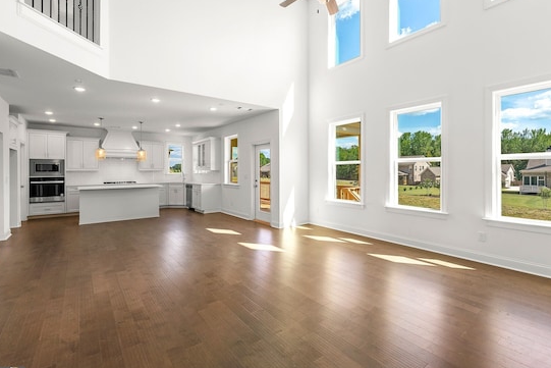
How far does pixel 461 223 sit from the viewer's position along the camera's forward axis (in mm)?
4031

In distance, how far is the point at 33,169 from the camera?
7941 millimetres

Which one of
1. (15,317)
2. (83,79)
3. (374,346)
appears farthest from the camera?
(83,79)

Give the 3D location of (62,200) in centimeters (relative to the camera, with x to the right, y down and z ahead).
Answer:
(-617, 45, 842)

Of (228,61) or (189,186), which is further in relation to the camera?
(189,186)

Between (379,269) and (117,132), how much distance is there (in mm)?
8880

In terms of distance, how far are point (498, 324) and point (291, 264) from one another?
230cm

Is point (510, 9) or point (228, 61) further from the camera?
point (228, 61)

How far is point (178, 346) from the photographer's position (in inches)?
85.1

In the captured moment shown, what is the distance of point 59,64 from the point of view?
145 inches

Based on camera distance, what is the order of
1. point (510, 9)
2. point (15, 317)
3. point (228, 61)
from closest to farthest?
point (15, 317)
point (510, 9)
point (228, 61)

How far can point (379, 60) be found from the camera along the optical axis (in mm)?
4987

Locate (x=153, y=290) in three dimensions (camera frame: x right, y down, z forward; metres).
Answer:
(-1.33, 1.15, 3.18)

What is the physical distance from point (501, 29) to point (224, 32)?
175 inches

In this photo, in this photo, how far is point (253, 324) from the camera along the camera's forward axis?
2432 mm

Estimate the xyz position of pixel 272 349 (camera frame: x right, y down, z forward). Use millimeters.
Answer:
(-16, 1199, 2105)

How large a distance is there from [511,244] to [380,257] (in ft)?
5.45

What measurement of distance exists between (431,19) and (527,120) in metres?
2.17

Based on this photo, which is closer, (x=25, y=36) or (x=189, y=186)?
(x=25, y=36)

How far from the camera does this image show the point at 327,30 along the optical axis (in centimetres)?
602

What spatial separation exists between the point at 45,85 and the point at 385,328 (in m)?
5.89

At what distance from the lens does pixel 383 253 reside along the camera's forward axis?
14.3 ft

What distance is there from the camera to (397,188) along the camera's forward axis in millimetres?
4939
